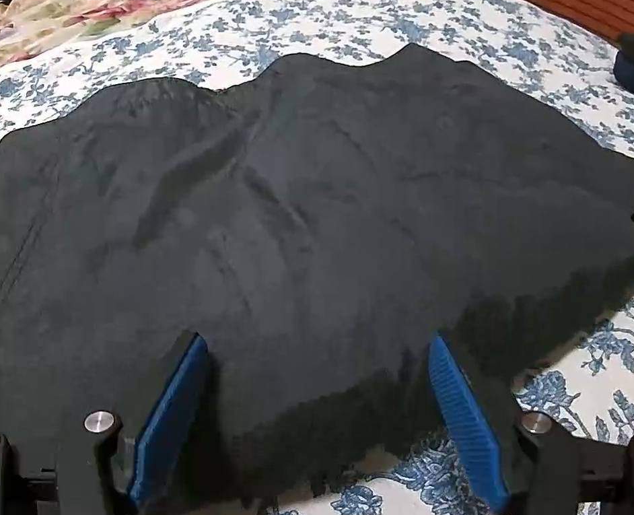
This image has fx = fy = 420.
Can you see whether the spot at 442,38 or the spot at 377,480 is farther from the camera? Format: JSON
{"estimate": "spot at 442,38"}

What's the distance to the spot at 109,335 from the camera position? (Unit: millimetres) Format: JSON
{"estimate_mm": 145}

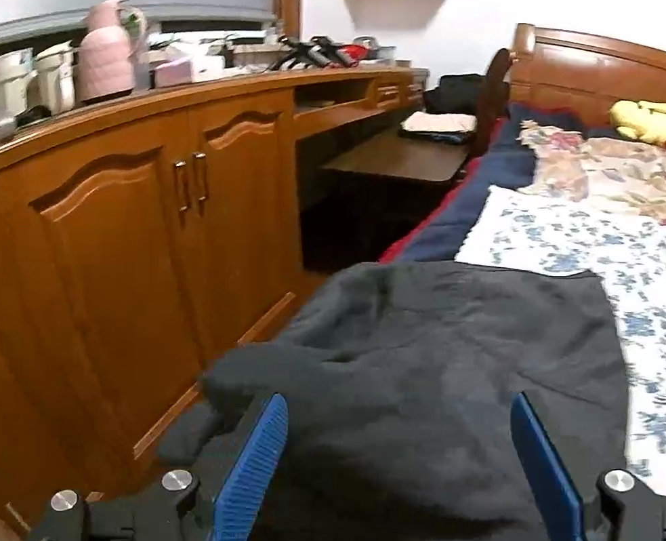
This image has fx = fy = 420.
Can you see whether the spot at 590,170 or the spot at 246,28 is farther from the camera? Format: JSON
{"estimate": "spot at 246,28"}

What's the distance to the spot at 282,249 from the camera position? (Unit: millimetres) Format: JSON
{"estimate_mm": 1064}

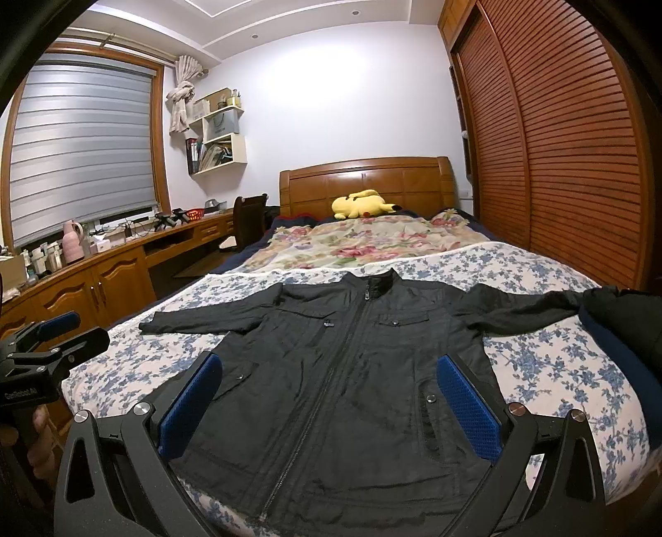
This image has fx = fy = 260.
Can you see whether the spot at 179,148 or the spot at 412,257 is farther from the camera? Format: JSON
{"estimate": "spot at 179,148"}

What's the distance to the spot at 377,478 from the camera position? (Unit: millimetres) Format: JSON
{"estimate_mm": 205}

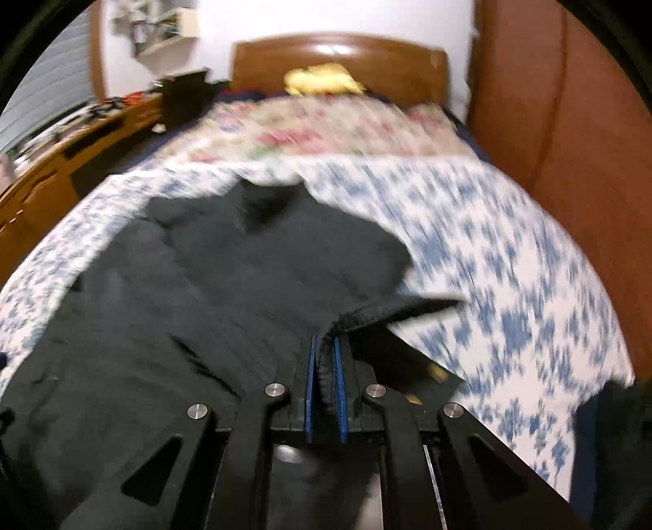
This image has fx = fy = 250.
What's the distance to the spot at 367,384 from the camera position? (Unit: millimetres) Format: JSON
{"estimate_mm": 79}

